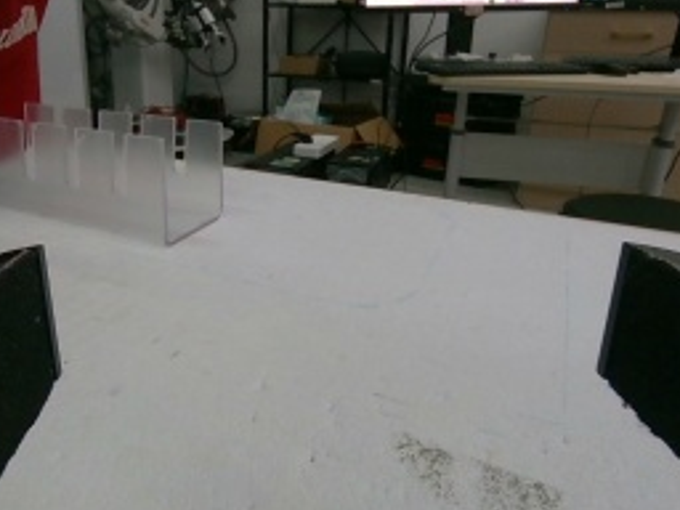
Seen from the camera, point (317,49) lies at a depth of 357.0 centimeters.
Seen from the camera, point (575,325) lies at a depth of 28.9 centimeters.
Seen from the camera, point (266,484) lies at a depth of 17.8 centimeters.
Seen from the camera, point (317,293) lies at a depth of 30.0 centimeters.
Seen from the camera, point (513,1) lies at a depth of 172.3 centimeters.
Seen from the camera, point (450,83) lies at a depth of 143.9 centimeters.
